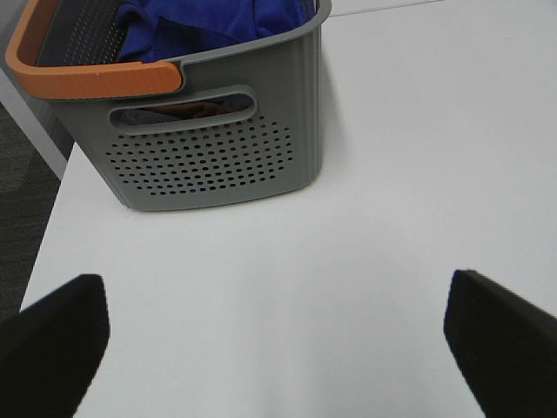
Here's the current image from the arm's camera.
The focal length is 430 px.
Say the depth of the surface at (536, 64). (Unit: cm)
54.9 cm

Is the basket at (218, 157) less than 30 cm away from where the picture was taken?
no

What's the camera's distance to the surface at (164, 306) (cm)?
39.6 cm

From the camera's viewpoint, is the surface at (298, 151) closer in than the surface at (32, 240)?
yes

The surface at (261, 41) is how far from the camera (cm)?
30.8 cm

